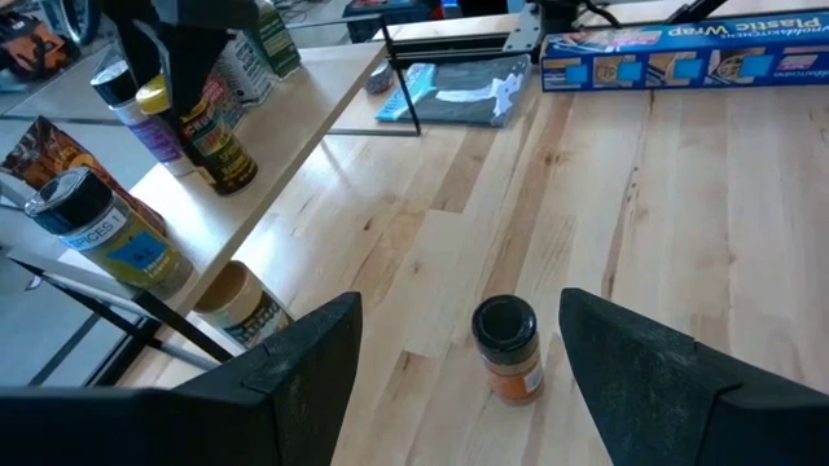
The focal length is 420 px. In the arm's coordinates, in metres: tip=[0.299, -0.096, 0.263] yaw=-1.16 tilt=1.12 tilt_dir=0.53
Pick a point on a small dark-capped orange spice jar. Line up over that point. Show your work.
Small dark-capped orange spice jar: pixel (504, 348)
Going straight down, the gripper lands: below the image
Error right in the image: about 0.007 m
Error up in the image: about 0.076 m
Image right, in the arm's axes = (cos(yaw), sin(yaw)) = (cos(-1.16), sin(-1.16)) = (0.399, -0.917)
Image up, in the arm's axes = (-sin(yaw), cos(yaw)) = (0.917, 0.399)
Move = error right * image right + error up * image up = 0.007 * (0.399, -0.917) + 0.076 * (0.917, 0.399) = (0.072, 0.024) m
New position = tip + move = (0.299, -0.096) + (0.072, 0.024) = (0.371, -0.072) m
Length of the move = sqrt(0.072^2 + 0.024^2) = 0.076 m
Lined up before moving (within 0.02 m)? 0.076 >= 0.02, so no
